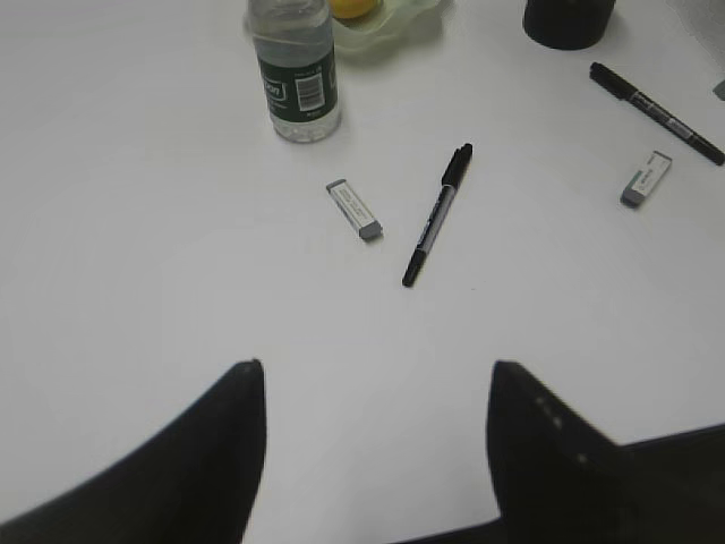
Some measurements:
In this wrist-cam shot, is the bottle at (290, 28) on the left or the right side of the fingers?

Left

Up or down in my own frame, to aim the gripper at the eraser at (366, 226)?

Down

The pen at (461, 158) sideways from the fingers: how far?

Right by 7.4 centimetres

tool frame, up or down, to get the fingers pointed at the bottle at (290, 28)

Up

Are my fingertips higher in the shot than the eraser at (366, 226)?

No

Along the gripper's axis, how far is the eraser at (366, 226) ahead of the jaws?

28.3 centimetres

